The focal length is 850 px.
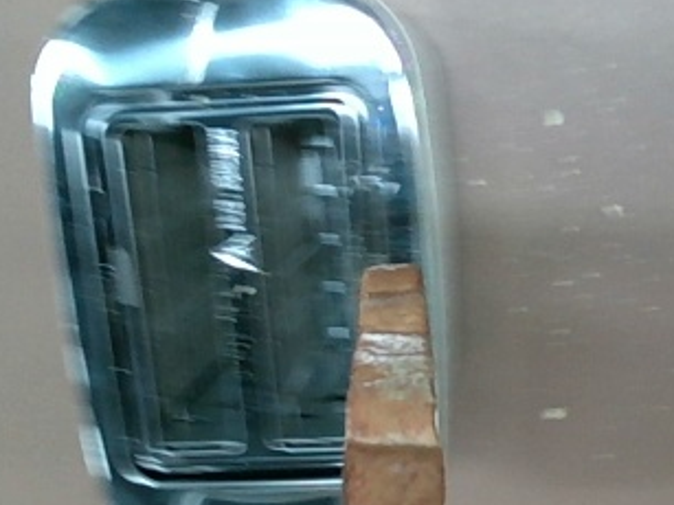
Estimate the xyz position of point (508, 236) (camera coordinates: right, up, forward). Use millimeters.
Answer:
(104, 10, 509)

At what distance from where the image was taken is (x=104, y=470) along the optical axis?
1.238ft

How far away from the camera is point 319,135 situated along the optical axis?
1.132 feet

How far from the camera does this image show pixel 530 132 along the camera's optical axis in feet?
1.620

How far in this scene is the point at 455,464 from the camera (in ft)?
1.789

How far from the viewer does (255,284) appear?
353 millimetres

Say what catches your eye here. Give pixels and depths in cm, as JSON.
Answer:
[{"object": "toaster", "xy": [233, 266], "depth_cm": 35.1}]

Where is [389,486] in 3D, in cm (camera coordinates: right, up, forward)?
(0.9, -3.9, 14.0)

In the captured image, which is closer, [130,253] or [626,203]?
[130,253]

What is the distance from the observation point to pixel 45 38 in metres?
0.535

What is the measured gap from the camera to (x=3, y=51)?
21.31 inches

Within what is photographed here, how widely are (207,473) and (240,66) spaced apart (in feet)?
0.555

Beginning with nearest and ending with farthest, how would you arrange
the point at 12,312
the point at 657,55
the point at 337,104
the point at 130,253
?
the point at 337,104, the point at 130,253, the point at 657,55, the point at 12,312

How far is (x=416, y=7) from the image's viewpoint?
0.491 metres

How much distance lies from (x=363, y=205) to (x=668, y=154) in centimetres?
23.9

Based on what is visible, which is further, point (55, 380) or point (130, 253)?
point (55, 380)

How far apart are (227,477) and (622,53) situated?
316mm

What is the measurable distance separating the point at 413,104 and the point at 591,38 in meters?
0.203
